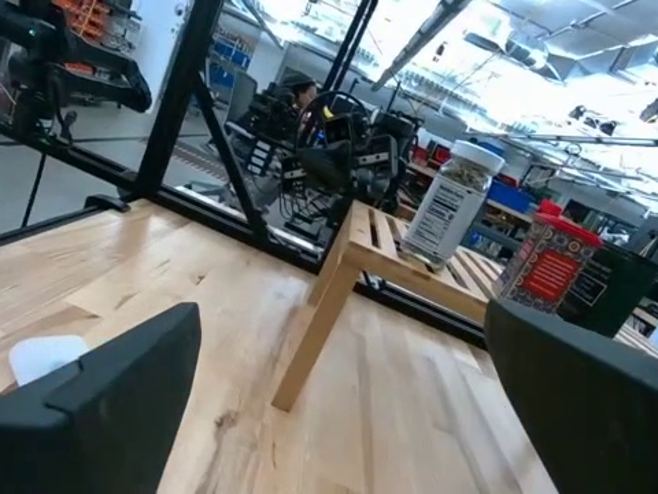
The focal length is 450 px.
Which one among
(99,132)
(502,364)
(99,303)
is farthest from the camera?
(99,132)

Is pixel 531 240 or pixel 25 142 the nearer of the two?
pixel 531 240

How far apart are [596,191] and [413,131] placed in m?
5.085

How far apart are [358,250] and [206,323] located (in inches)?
8.23

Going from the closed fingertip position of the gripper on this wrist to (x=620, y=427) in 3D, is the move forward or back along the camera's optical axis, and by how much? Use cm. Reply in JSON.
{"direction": "back", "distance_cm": 3.8}

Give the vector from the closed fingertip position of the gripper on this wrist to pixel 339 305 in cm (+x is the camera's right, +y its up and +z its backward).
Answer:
(0.5, -3.0, -26.3)

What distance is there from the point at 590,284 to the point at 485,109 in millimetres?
5142

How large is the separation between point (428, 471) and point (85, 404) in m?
0.414

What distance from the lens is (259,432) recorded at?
35.6 centimetres

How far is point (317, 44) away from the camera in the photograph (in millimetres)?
4676

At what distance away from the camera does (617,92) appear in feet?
15.681

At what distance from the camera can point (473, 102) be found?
199.22 inches

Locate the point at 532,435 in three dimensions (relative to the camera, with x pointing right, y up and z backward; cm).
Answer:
(4.1, -3.8, -9.3)

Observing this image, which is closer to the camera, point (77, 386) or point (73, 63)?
point (77, 386)

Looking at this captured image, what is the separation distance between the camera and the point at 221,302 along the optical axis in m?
0.536

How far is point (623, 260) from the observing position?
15.28 inches

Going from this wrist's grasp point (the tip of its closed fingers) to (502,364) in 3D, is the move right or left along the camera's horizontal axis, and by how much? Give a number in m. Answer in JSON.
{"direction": "right", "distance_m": 0.035}

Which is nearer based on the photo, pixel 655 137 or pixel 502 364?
pixel 502 364

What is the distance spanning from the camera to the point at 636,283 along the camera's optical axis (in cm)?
38.6

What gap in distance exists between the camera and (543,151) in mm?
5049

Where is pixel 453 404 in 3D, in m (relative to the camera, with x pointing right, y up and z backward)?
(0.151, -0.192, -0.555)

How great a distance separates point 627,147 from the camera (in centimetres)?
478.6

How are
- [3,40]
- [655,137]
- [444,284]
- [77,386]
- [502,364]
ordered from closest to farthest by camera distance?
1. [77,386]
2. [502,364]
3. [444,284]
4. [3,40]
5. [655,137]

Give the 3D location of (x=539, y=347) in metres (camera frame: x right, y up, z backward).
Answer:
(0.041, -0.020, -0.089)

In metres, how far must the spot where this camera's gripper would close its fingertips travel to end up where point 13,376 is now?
0.296

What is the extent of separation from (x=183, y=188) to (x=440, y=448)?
0.625 m

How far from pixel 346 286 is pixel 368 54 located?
501.9cm
